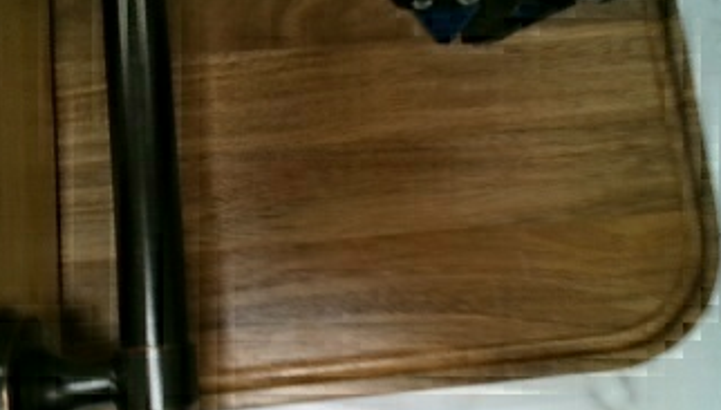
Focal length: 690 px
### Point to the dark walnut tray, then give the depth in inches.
(424, 205), 11.6 inches

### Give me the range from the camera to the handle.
8.7 inches from the camera.

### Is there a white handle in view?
Nope

